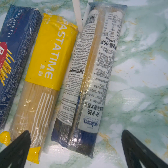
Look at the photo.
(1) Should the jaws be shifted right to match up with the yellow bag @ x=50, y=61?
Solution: no
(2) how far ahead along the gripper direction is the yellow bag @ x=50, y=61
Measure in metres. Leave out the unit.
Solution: 0.120
